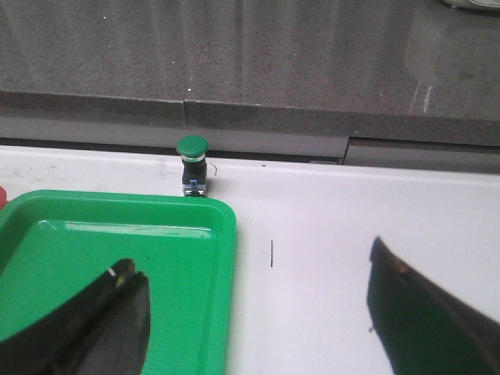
**Question:** how far in front of the tool tip is the green button seen at (193, 166), along the approach
**Answer:** I'd say 13.4 inches.

**Question:** Estimate depth: the green tray seen at (227, 226).
**Answer:** 16.8 inches or so.

**Question:** The green tray seen at (227, 226) sits on which side of the fingers, left or right?
**Answer:** Easy: left.

